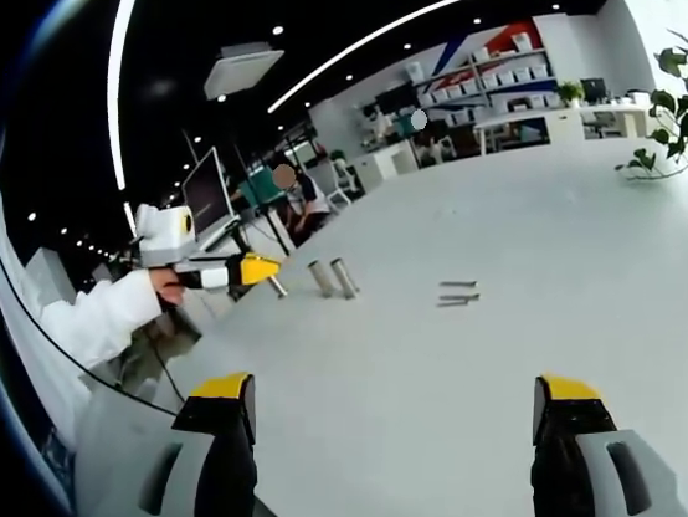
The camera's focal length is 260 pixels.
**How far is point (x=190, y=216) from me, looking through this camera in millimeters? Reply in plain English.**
The photo places point (x=190, y=216) at a depth of 301 mm.

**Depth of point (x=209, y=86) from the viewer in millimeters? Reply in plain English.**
Point (x=209, y=86) appears at a camera distance of 2474 mm.

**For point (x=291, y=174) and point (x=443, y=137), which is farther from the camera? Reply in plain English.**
Of point (x=291, y=174) and point (x=443, y=137), the more remote from the camera is point (x=443, y=137).

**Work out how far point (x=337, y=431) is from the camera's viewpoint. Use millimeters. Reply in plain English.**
Relative to the camera, point (x=337, y=431) sits at a depth of 210 mm.

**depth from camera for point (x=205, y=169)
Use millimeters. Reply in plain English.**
The distance between the lens and point (x=205, y=169) is 784 mm.

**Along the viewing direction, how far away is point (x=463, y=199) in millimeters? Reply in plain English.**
The camera is separated from point (x=463, y=199) by 574 mm.

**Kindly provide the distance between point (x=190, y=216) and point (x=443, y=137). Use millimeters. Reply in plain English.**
The vector from point (x=190, y=216) to point (x=443, y=137) has a length of 4663 mm.

